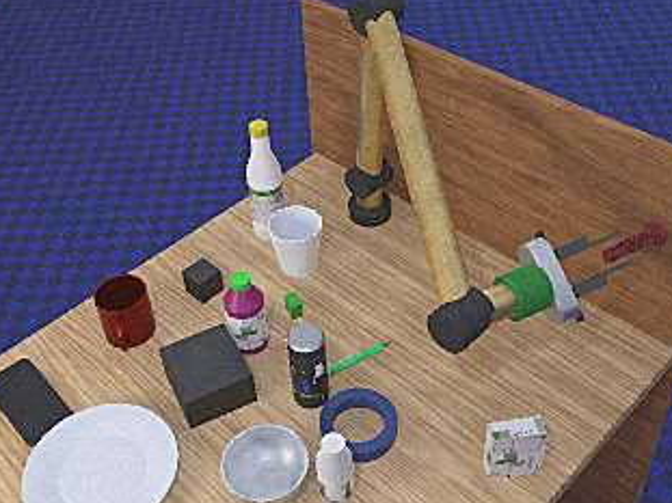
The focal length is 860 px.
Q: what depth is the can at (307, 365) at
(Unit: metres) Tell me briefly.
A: The can at (307, 365) sits 1.20m from the camera.
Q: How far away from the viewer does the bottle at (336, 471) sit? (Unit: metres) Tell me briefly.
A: The bottle at (336, 471) is at a depth of 1.10m.
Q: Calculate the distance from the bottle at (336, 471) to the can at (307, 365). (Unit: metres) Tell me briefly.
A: The bottle at (336, 471) and the can at (307, 365) are 0.16m apart.
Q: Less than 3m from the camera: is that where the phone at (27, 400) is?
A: Yes
